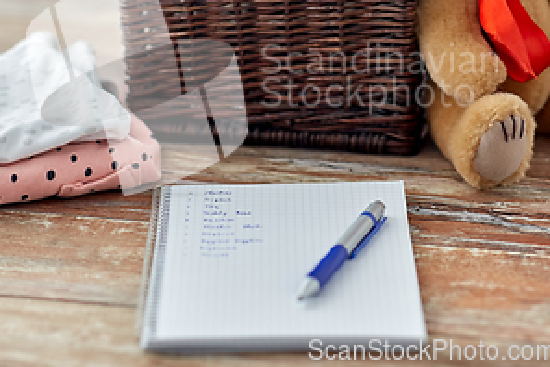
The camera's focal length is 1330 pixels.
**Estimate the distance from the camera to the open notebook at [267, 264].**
0.829 meters

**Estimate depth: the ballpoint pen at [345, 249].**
0.827 meters

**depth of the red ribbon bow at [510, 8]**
0.914 meters

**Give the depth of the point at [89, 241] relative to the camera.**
0.866 meters

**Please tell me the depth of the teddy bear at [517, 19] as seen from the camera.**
0.915 meters

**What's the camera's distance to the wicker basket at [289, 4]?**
0.939 meters

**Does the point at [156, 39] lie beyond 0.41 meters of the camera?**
yep

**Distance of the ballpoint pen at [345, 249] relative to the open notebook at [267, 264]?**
0.049 meters

